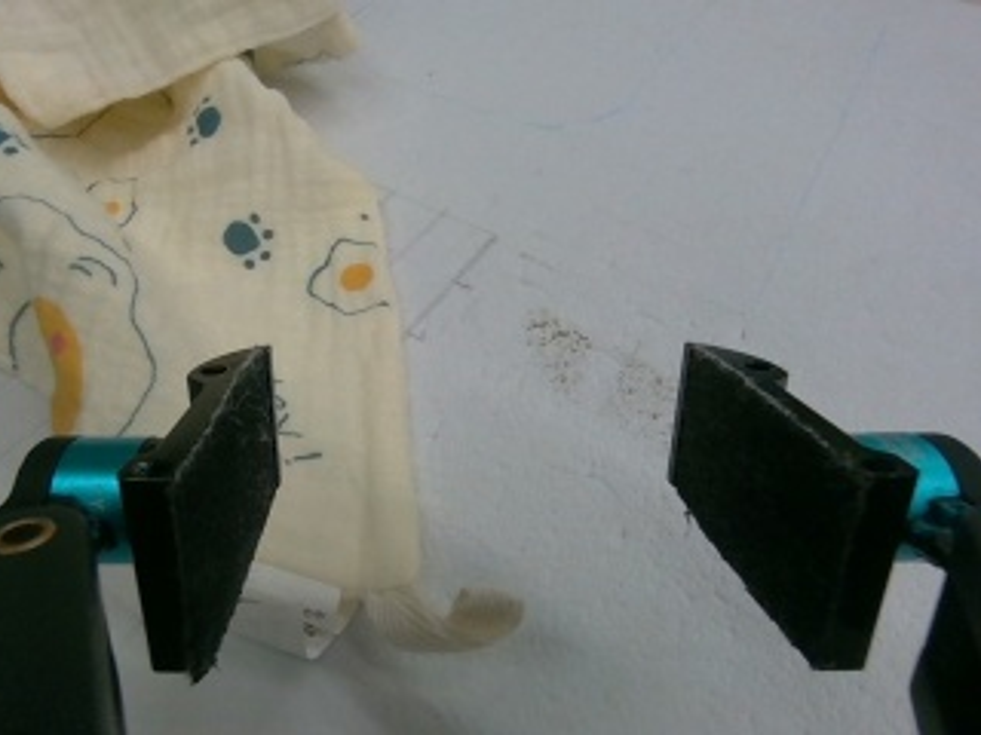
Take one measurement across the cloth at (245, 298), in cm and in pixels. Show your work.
Real size ≈ 10.6 cm
Edge pixels: (7, 368), (383, 258)
Apparent size = √((383 - 7)² + (368 - 258)²) = 392 px
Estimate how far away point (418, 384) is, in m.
0.172
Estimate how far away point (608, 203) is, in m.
0.216
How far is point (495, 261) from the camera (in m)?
0.200
